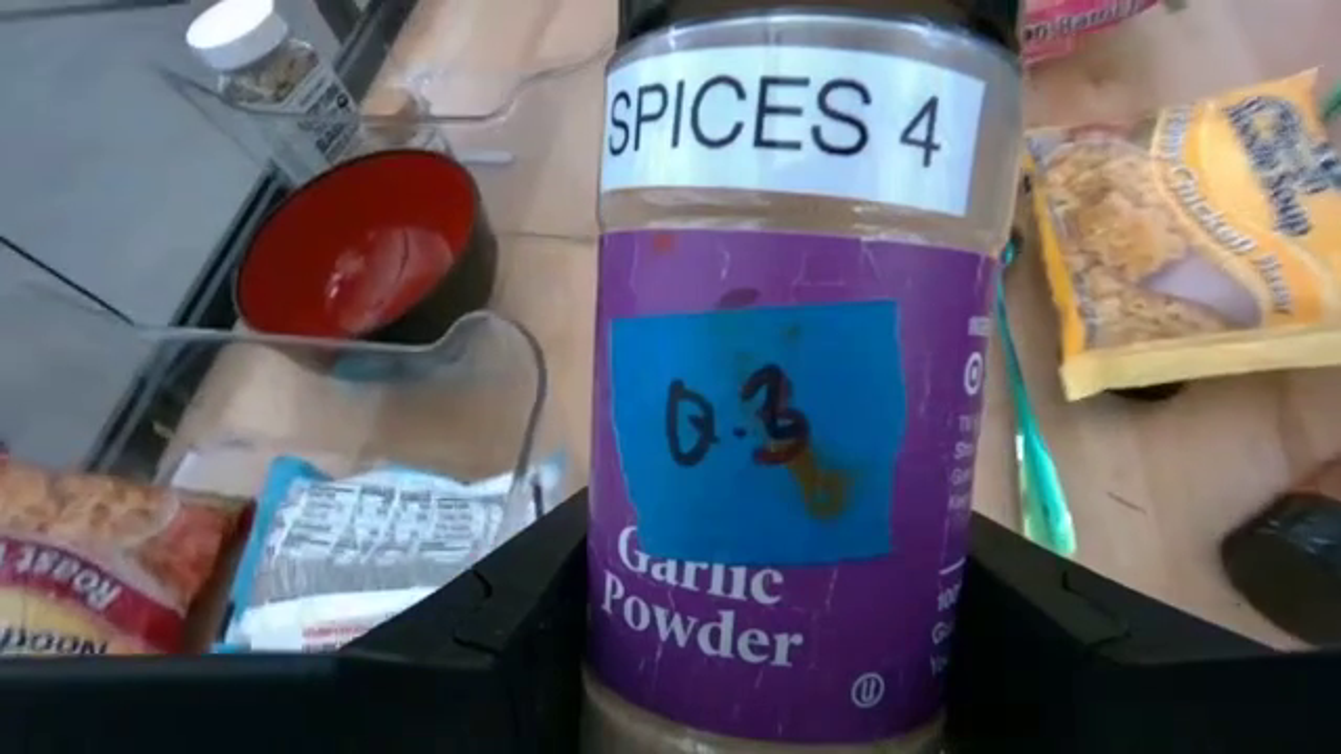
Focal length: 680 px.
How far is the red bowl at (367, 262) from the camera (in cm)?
31.9
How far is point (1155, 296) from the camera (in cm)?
23.7
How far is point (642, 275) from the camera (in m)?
0.065
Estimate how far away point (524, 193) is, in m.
0.387
